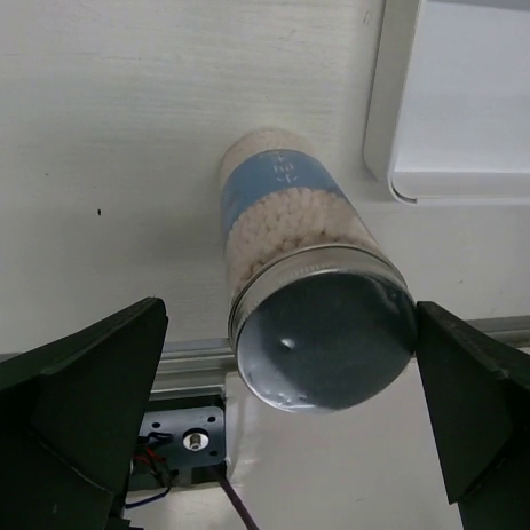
Q: What's the remaining forward stroke to the tray @ 517,107 in meters? No need to be exact. Answer in a sentence.
A: Along where the gripper points, the separation between its tips and the tray @ 517,107 is 0.16 m.
Q: Compute the lateral displacement of the tray @ 517,107 from the center of the fingertips. I need it in meters. No need to be exact. Answer in a sentence.
A: Centering the tool tip on the tray @ 517,107 calls for a sideways translation of 0.13 m to the right.
Q: what is distance of the white bottle @ 311,313 to the camera
I need it in meters. No need to be exact. Answer in a sentence.
A: The range from the camera to the white bottle @ 311,313 is 0.13 m.
